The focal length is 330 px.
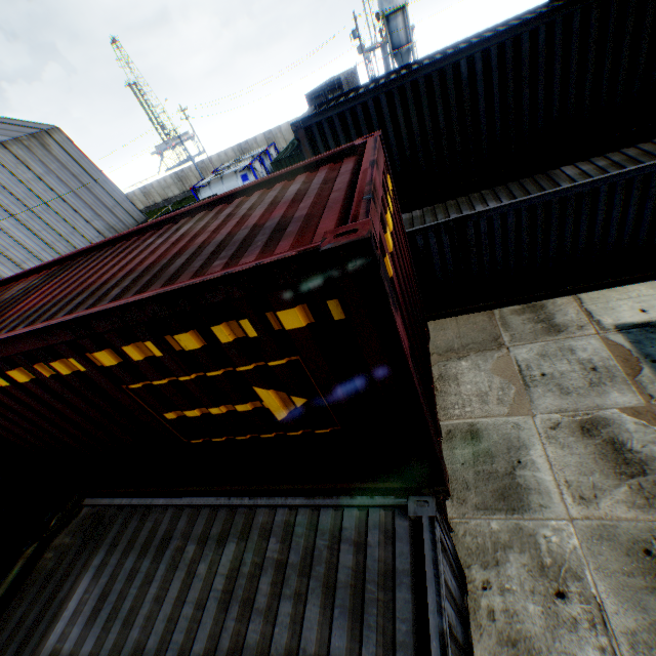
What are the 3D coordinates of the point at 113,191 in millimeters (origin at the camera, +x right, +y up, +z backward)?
(-20684, 13181, -31594)

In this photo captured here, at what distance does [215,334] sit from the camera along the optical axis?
2.39m

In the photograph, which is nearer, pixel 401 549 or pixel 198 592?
pixel 401 549

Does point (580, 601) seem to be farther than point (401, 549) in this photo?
Yes

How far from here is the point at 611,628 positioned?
4.31m

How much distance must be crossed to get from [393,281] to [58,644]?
18.5 feet

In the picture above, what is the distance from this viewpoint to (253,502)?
4164 millimetres

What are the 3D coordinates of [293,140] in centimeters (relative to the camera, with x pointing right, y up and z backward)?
(-320, 1744, -3058)

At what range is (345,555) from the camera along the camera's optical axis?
3451mm

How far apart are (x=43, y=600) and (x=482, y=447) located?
735cm

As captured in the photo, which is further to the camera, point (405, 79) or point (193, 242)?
point (405, 79)

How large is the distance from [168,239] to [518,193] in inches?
311

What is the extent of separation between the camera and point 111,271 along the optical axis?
372cm

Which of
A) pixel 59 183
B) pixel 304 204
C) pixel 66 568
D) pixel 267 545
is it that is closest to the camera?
pixel 304 204

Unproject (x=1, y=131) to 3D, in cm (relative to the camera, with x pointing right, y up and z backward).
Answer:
(-2653, 1595, -2666)

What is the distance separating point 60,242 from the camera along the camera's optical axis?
85.3 ft

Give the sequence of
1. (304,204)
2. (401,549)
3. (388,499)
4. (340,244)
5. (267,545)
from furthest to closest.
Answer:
(267,545) > (388,499) > (401,549) > (304,204) > (340,244)

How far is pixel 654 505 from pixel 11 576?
9251mm

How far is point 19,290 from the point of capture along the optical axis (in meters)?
5.02

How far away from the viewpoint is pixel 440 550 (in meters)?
3.20

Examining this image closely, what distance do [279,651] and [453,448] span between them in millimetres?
4885

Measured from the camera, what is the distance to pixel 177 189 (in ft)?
162

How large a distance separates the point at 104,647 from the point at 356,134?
10.2 metres
